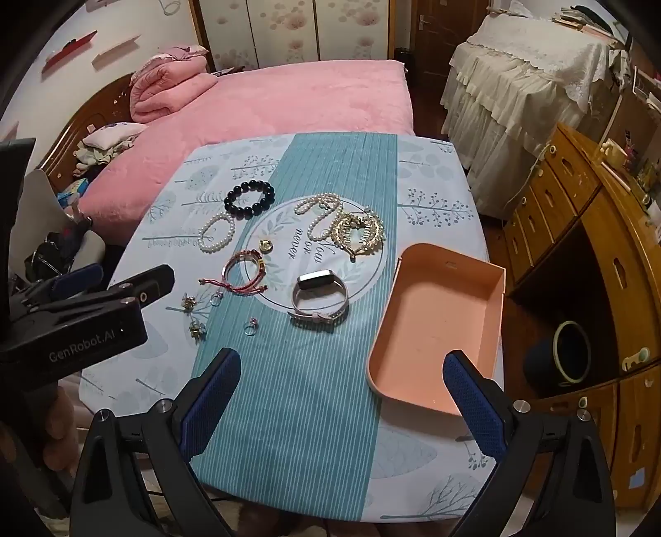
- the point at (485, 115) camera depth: 95.9 cm
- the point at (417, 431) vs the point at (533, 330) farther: The point at (533, 330)
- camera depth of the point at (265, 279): 32.4 cm
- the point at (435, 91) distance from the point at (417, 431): 333.6 cm
